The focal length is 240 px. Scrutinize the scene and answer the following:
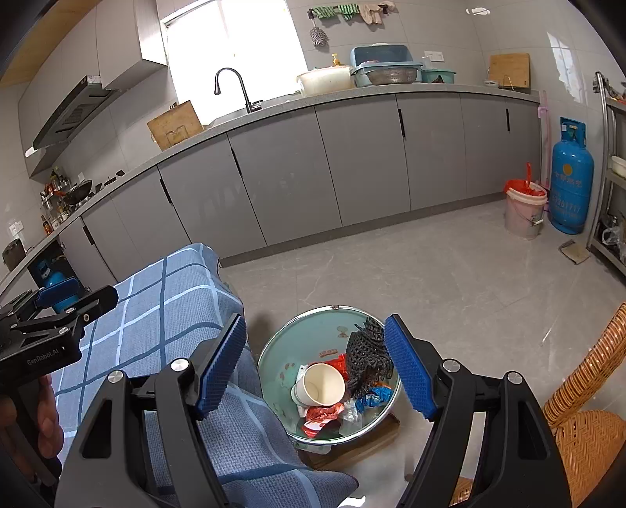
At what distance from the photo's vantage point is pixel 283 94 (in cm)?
136.4

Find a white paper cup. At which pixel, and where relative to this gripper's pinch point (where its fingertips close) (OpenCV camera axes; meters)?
(323,385), offset (0.015, 0.168, 0.217)

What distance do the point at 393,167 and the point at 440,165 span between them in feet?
0.962

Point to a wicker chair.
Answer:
(587, 415)

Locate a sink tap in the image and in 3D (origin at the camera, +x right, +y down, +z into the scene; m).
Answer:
(244, 94), at (-0.421, -0.994, 1.193)

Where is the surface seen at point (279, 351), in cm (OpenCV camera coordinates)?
(-5.7, 15.8, 38.2)

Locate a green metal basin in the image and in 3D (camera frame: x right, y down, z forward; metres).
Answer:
(282, 352), at (-0.053, 0.162, 0.388)

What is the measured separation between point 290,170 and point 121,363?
1048mm

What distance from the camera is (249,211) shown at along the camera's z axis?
1209 mm

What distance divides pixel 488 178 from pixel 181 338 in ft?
5.541

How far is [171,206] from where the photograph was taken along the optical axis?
3.726ft

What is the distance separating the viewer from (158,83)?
1.149m

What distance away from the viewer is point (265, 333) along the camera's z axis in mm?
921

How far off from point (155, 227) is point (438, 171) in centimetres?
164.1

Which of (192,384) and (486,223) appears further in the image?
(486,223)

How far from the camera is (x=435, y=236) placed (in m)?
1.151

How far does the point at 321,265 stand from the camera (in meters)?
1.197

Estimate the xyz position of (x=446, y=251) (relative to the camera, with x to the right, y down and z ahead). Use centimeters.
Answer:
(64.1, -2.9, 104.2)

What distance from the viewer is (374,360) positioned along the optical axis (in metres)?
0.315

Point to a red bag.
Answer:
(516,186)

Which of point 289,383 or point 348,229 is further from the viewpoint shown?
point 348,229

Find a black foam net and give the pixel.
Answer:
[368,358]

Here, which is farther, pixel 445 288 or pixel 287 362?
pixel 445 288
